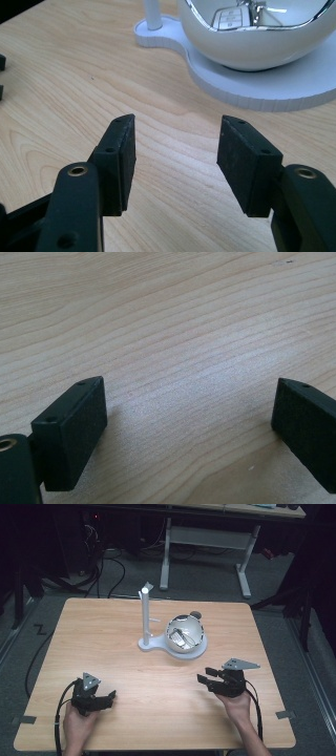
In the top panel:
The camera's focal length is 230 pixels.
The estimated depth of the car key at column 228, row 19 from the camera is 23.0 centimetres.
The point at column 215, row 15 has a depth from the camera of 24.1 centimetres.
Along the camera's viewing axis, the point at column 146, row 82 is 25.5 centimetres out.
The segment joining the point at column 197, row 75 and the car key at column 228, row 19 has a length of 6.4 centimetres.
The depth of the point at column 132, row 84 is 25.6 centimetres.
